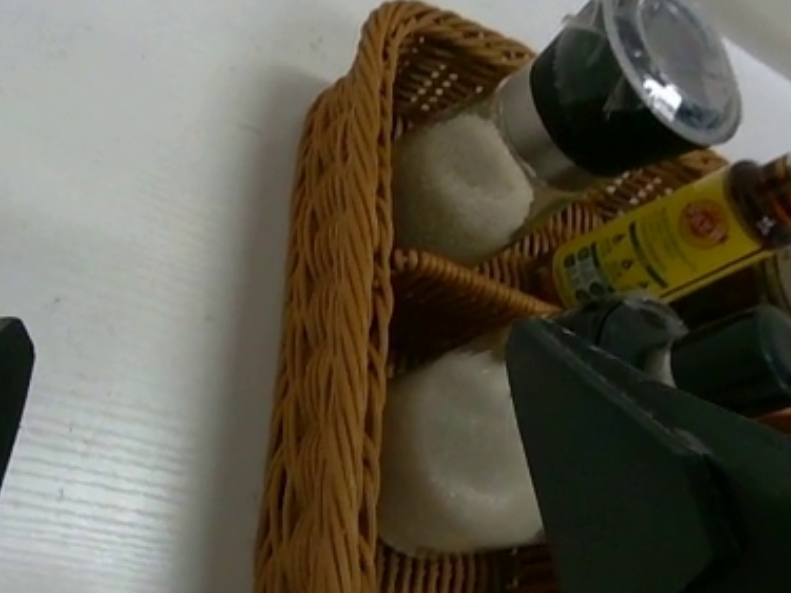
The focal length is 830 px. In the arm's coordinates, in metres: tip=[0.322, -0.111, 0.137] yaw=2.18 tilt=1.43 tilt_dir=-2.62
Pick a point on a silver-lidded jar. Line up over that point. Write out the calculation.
Silver-lidded jar: pixel (659, 55)
Going straight down, the gripper lands at: (55, 486)
Gap right in the picture: about 0.124 m
Gap up in the picture: about 0.112 m
Picture right, in the arm's axes = (cos(yaw), sin(yaw)) = (cos(2.18), sin(2.18)) = (-0.572, 0.820)
Picture up, in the arm's axes = (-sin(yaw), cos(yaw)) = (-0.820, -0.572)
Move = gap right * picture right + gap up * picture up = 0.124 * (-0.572, 0.820) + 0.112 * (-0.820, -0.572) = (-0.163, 0.038) m
New position = tip + move = (0.322, -0.111) + (-0.163, 0.038) = (0.159, -0.073) m
Distance to move = sqrt((-0.163)^2 + 0.038^2) = 0.167 m
Lined up to begin with (within 0.02 m)? 0.167 >= 0.02, so no
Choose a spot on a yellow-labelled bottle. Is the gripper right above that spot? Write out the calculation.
Yellow-labelled bottle: pixel (686, 224)
Going straight down, the gripper lands at: (55, 486)
Gap right in the picture: about 0.201 m
Gap up in the picture: about 0.103 m
Picture right, in the arm's axes = (cos(yaw), sin(yaw)) = (cos(2.18), sin(2.18)) = (-0.572, 0.820)
Picture up, in the arm's axes = (-sin(yaw), cos(yaw)) = (-0.820, -0.572)
Move = gap right * picture right + gap up * picture up = 0.201 * (-0.572, 0.820) + 0.103 * (-0.820, -0.572) = (-0.199, 0.106) m
New position = tip + move = (0.322, -0.111) + (-0.199, 0.106) = (0.123, -0.005) m
Distance to move = sqrt((-0.199)^2 + 0.106^2) = 0.225 m
Lined up (within 0.02 m)? 0.225 >= 0.02, so no
